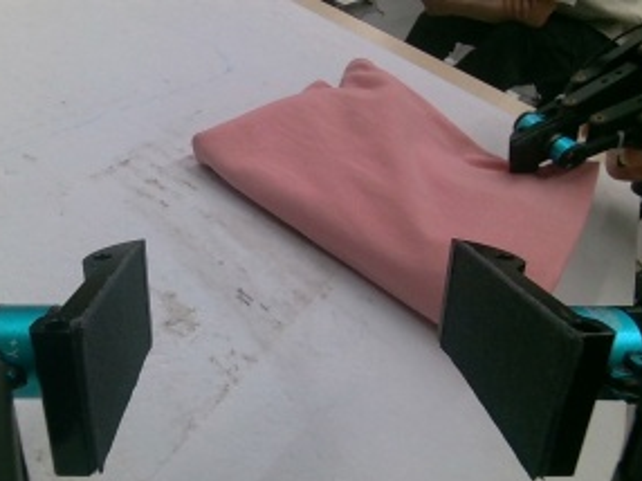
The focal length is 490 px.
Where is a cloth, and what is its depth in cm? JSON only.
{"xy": [384, 178], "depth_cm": 25.8}
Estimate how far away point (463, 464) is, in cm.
18.1
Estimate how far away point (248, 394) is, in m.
0.178
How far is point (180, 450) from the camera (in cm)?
15.6
